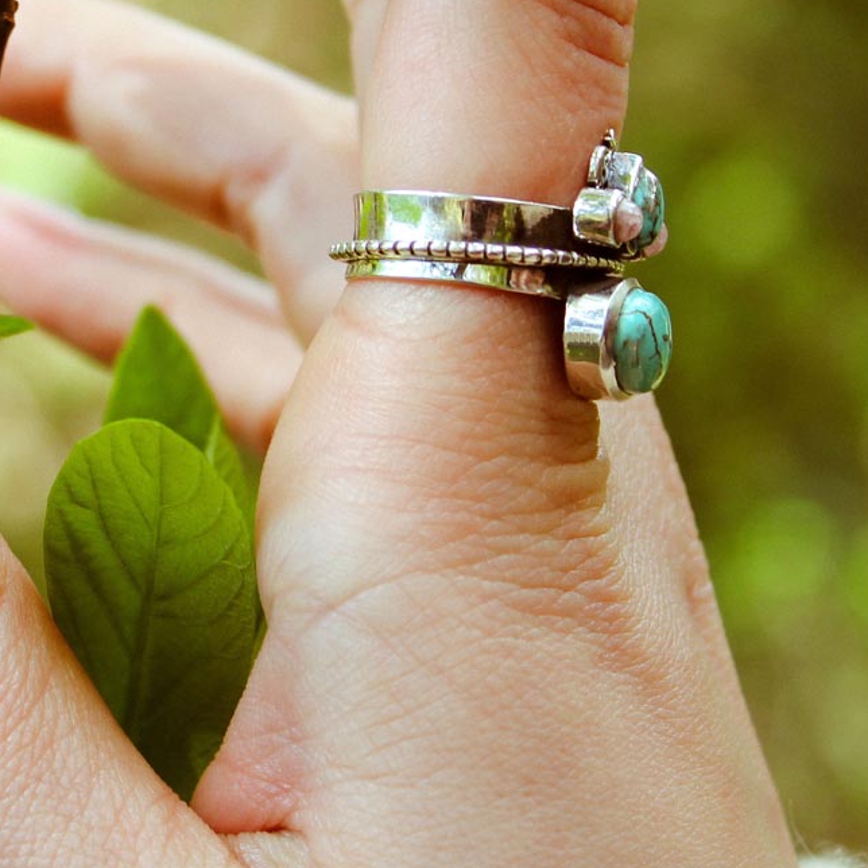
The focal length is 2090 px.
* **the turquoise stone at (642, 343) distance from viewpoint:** 0.148 meters.
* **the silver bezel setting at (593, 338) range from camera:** 0.147 meters.
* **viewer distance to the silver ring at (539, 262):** 0.148 meters.
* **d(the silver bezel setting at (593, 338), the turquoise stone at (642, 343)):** 0.004 meters.
